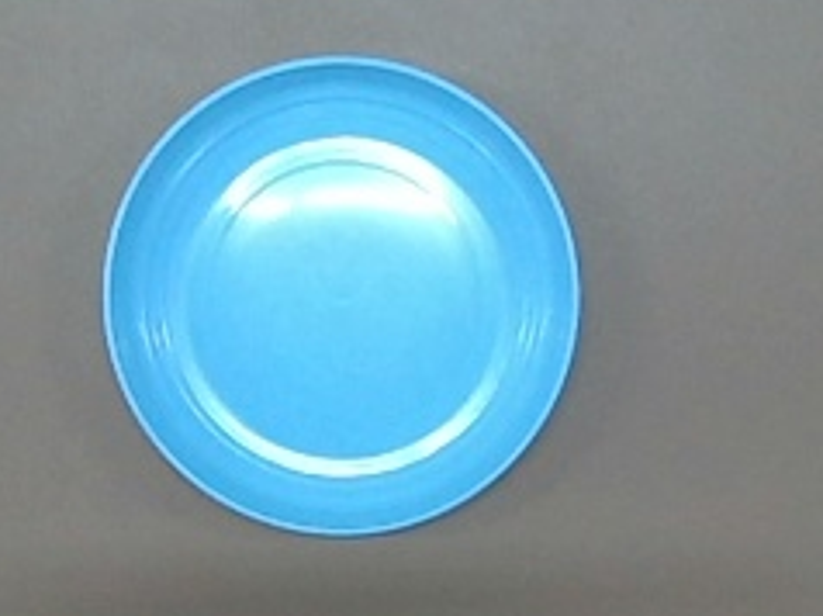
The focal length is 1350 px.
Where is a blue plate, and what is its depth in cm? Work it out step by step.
Position in the image: (340, 257)
Edge pixels: (340, 60), (340, 534)
Apparent size = 534 - 60 = 474 px
True size: about 19.6 cm
Distance = focal length * true size / apparent size = 1350 * 19.6 / 474 = 55.8 cm
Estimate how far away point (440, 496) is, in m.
0.570
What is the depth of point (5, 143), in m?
0.572
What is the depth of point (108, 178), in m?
0.573
